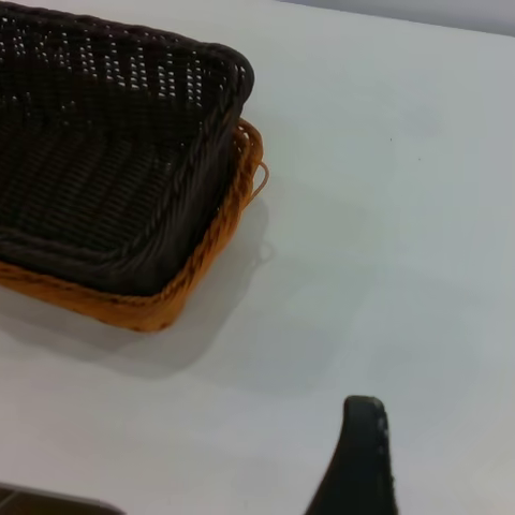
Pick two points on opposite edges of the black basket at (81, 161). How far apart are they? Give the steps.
Actual span ≈ 20.2 cm
Edge pixels: (63, 278), (111, 23)
Span in pixels = √((111 − 63)² + (278 − 23)²) = 259 px
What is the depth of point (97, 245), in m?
0.533
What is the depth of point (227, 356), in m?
0.512
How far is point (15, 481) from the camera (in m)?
0.454
